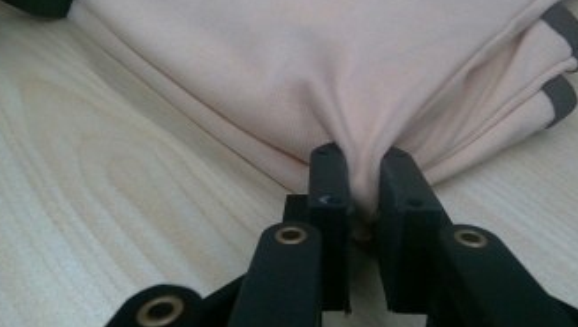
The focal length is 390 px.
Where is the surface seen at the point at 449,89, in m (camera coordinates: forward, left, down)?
(0.098, -0.043, -0.020)

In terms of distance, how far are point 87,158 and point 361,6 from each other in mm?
105

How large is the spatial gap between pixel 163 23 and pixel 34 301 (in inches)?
3.42

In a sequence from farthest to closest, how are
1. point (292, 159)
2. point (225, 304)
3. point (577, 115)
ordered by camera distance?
point (577, 115) → point (292, 159) → point (225, 304)

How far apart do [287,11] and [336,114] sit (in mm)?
61

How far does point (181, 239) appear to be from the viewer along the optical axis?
0.361 feet

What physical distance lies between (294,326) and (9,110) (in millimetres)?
134

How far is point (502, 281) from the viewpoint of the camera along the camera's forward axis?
0.055m

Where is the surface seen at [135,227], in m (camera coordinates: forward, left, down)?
(0.112, 0.043, 0.018)

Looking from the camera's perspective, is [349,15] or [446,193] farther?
[349,15]

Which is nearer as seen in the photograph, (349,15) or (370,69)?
(370,69)

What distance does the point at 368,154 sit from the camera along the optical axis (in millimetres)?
91

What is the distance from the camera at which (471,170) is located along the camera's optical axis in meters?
0.097

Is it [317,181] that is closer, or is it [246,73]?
[317,181]

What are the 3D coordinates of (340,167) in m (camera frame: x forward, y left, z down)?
(0.085, -0.012, 0.001)

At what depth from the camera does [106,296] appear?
0.338 feet

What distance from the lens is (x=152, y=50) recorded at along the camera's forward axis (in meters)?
0.121

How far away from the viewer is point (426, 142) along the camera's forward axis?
0.099m

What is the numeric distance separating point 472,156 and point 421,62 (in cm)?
2.9

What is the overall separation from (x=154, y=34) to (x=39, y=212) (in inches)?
2.46

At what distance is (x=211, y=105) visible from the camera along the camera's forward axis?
10.9 centimetres

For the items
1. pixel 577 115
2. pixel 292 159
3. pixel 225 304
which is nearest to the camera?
pixel 225 304

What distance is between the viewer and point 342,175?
0.081m
